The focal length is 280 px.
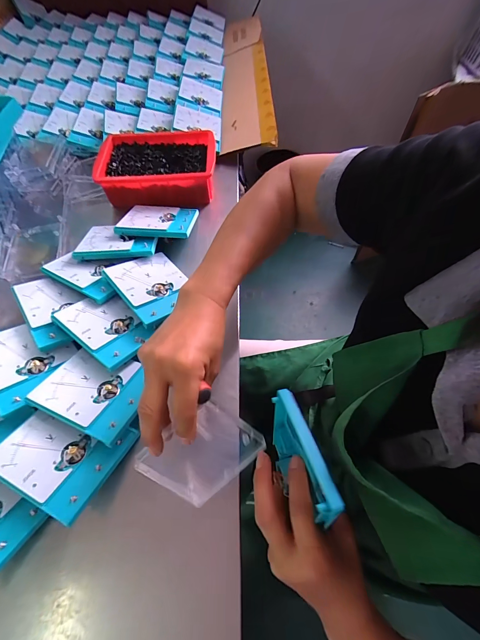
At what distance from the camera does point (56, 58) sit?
0.707 metres

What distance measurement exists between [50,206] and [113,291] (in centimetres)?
31.7

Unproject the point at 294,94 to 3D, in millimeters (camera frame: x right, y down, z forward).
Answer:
(205, -857, 1068)

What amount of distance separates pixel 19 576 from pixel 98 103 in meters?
0.790

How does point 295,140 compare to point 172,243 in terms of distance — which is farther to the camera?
point 295,140

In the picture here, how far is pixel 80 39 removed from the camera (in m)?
0.740

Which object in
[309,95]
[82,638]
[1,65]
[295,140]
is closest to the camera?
[82,638]

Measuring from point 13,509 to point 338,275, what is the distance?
1313 mm

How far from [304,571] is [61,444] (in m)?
0.258

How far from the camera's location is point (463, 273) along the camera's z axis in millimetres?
196

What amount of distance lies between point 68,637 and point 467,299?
1.396 feet

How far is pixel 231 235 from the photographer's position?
30.5 cm

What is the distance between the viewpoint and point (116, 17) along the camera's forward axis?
80.9 centimetres

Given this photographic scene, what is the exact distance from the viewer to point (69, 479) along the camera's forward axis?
0.906ft

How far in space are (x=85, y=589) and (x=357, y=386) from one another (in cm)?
31.9

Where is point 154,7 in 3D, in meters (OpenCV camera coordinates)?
(-0.274, -1.004, 0.903)

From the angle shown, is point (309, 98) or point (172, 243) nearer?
point (172, 243)

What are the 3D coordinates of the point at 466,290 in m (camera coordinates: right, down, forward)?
(0.154, -0.020, 0.191)

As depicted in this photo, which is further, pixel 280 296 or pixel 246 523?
pixel 280 296

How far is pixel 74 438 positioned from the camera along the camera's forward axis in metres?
0.302

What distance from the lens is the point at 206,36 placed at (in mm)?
766

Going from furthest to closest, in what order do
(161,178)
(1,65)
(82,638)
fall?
1. (1,65)
2. (161,178)
3. (82,638)

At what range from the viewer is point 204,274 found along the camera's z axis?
28.9cm
